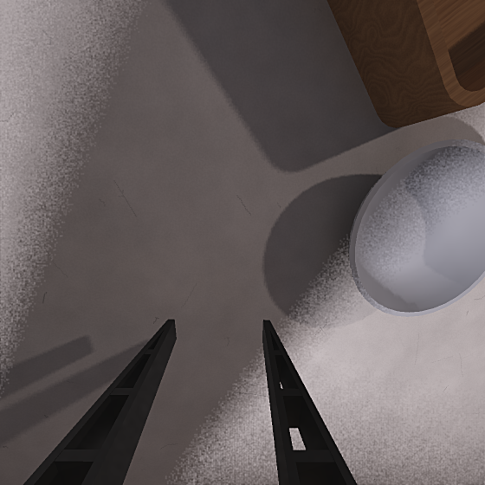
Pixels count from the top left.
In the gripper frame, the bowl at pixel (423, 230)'s up/down displacement from the approach line is 3.7 centimetres up.
Pointing the fingers straight at the point at (316, 249) calls for a shift of 5.7 centimetres right and 2.6 centimetres up.
To grasp the bowl at pixel (423, 230), the jaws have to slide right.
